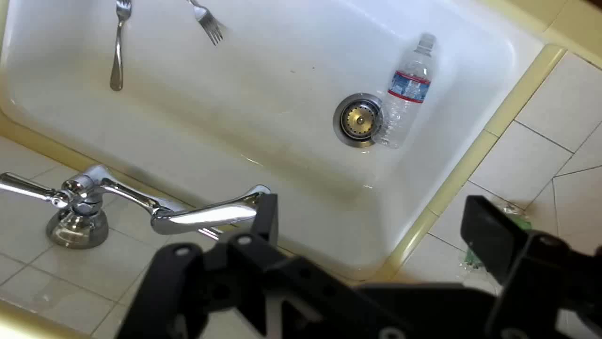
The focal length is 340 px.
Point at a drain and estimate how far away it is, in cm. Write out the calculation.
Location: (358, 108)
Endpoints: (350, 145), (360, 93)
Span in the image = sqrt((360 - 350)^2 + (145 - 93)^2) = 53 px
Real span ≈ 11.0 cm
Depth = focal length * real span / span in the image = 340 * 11.0 / 53 = 70.6 cm
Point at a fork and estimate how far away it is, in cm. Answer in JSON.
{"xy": [115, 81], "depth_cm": 70.6}
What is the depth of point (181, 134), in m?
0.729
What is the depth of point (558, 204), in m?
0.543
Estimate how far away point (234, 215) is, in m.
0.373
